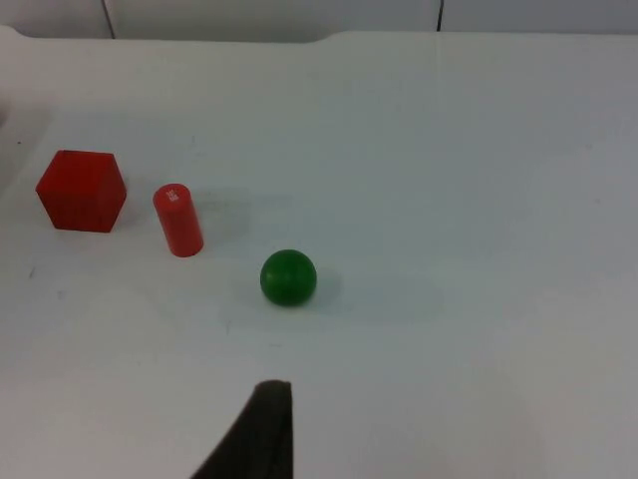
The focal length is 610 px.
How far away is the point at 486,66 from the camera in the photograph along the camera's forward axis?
0.68 meters

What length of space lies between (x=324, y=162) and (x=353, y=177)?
1.36 inches

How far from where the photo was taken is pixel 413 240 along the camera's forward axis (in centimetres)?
51.4

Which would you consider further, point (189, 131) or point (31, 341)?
point (189, 131)

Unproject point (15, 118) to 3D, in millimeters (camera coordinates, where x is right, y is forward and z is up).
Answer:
(-313, 636, 143)

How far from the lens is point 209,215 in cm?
53.9

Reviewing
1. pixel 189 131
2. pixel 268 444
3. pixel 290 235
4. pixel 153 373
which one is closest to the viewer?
pixel 268 444

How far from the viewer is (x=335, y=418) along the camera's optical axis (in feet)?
1.35

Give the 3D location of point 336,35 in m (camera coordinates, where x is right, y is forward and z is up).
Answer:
(0.022, 0.730, 0.264)

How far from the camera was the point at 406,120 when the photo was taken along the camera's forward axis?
622 millimetres

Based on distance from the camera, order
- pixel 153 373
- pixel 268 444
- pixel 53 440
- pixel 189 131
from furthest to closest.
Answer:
pixel 189 131 → pixel 153 373 → pixel 53 440 → pixel 268 444

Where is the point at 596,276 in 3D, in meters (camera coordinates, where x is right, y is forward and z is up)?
(0.221, 0.486, -0.016)

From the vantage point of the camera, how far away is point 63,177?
50.1 centimetres

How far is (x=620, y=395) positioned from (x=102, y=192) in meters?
0.42

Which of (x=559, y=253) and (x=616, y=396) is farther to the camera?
(x=559, y=253)

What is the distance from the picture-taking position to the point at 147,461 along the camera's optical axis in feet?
1.30

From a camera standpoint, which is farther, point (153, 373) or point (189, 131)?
point (189, 131)

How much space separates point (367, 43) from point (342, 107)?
0.13 metres

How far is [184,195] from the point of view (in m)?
0.47

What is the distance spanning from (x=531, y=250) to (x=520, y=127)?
0.17 m

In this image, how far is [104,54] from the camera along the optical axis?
28.01 inches

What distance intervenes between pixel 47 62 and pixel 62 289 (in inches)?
13.61

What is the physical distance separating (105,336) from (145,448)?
99 mm
